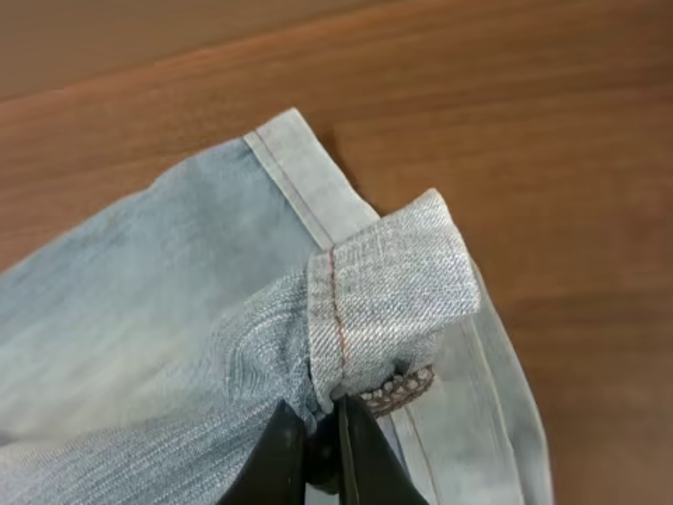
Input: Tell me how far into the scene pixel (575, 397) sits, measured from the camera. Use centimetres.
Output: Roughly 18.7 centimetres.
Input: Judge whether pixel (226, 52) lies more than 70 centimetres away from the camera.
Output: No.
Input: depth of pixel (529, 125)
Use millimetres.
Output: Roughly 245 millimetres.
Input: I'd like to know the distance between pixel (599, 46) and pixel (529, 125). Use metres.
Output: Roughly 0.065 metres.
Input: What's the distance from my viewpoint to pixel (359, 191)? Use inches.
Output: Roughly 9.9 inches.
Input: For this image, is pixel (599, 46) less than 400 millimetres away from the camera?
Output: Yes.
